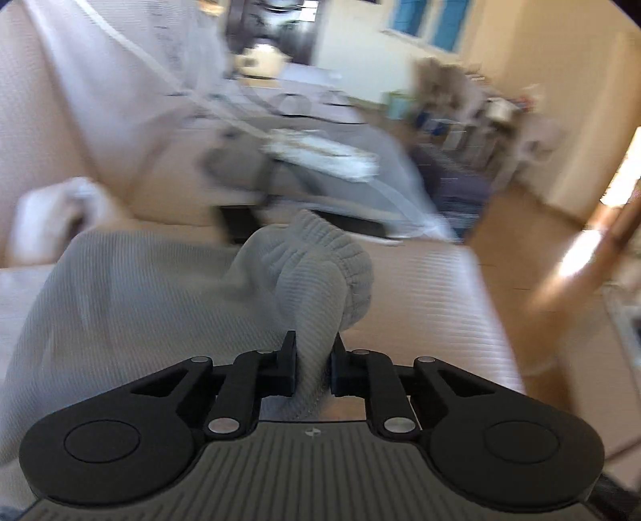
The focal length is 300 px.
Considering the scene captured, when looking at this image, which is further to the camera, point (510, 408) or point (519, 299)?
point (519, 299)

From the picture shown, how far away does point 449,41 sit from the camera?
2454 millimetres

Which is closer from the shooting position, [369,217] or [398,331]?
[398,331]

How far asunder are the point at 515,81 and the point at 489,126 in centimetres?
107.0

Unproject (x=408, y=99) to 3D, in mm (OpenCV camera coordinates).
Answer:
(1048, -1820, 2765)

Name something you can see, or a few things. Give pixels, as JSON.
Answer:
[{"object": "grey knit garment", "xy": [168, 289]}]

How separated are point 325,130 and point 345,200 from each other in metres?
0.234

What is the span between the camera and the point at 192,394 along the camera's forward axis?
72 millimetres

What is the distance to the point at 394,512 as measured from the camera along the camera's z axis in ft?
0.118

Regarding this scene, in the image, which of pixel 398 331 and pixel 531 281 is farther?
pixel 531 281

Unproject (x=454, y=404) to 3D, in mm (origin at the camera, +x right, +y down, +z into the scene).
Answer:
(36, 34, 63)

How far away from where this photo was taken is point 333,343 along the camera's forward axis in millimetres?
114

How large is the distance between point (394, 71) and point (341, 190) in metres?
3.135

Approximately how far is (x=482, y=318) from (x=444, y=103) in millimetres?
2610

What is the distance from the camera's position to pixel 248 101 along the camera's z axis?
0.879 metres

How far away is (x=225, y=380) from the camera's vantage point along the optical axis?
0.079 m

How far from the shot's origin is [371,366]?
9.1cm

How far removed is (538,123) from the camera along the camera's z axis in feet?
5.236
